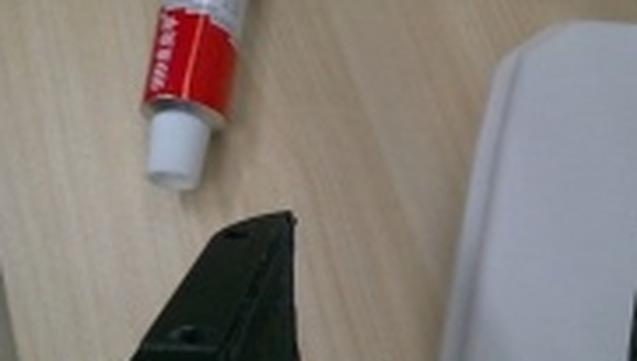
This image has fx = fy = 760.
The vector from the surface at (78, 162) to the surface at (110, 250) has a length of 1.1 in.
The direct distance between the surface at (306, 127) and the surface at (131, 180) works out to 2.0 in.
The camera depth at the surface at (131, 180) is 8.4 in.
In this image, the depth of the surface at (327, 243) is roughly 7.8 in.
Judging by eye, the surface at (110, 250) is 8.1 in from the camera.
From the lens, the surface at (435, 64) is about 8.4 in away.
From where the picture was taken, the surface at (78, 162) is about 8.6 in away.
